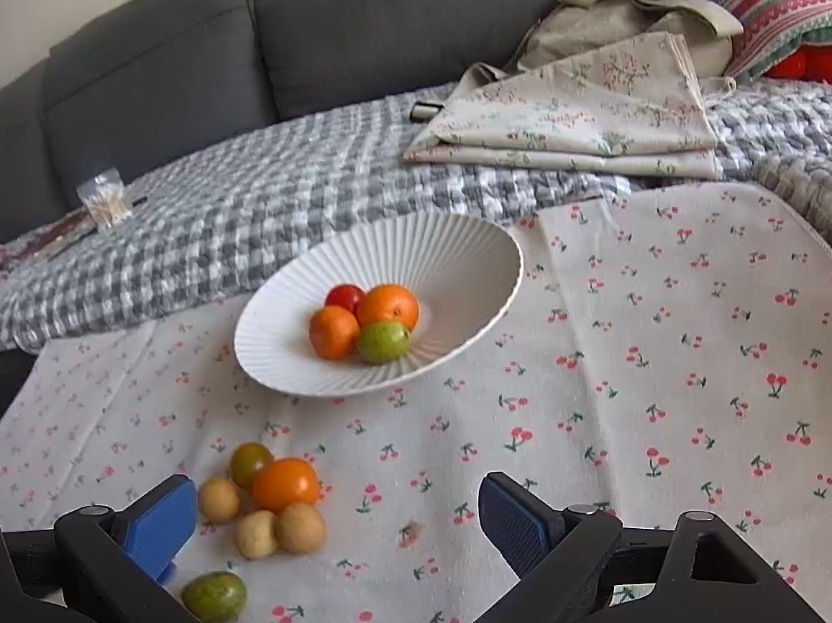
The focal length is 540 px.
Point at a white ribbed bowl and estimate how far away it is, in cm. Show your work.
Pixel: (459, 263)
Edges: (245, 371), (512, 237)
Size in pixels = √((512 - 245)² + (371 - 237)²) = 299 px
Real size ≈ 21.1 cm
Depth = focal length × real size / size in pixels = 540 × 21.1 / 299 = 38.1 cm
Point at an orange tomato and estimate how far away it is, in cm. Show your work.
Pixel: (288, 480)
Edges: (251, 493), (316, 476)
Size in pixels = √((316 - 251)² + (493 - 476)²) = 67 px
Real size ≈ 3.9 cm
Depth = focal length × real size / size in pixels = 540 × 3.9 / 67 = 31.4 cm
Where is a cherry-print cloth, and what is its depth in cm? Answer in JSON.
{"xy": [683, 351], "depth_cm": 27.3}
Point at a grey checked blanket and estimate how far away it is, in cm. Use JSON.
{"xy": [236, 208], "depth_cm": 56.7}
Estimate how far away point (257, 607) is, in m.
0.25
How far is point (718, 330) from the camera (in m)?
0.27
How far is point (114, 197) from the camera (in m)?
0.74
